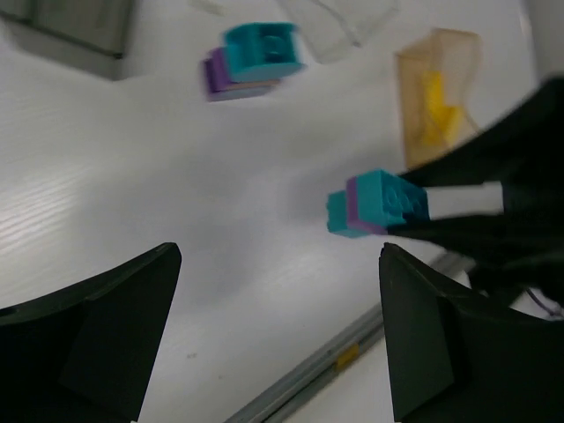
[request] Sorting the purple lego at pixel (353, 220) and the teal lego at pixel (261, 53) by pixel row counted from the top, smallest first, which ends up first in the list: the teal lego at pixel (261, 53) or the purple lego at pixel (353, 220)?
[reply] the teal lego
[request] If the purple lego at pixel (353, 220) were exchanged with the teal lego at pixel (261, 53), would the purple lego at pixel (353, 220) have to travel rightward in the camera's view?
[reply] no
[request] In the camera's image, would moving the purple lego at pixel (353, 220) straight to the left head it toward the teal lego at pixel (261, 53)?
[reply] yes
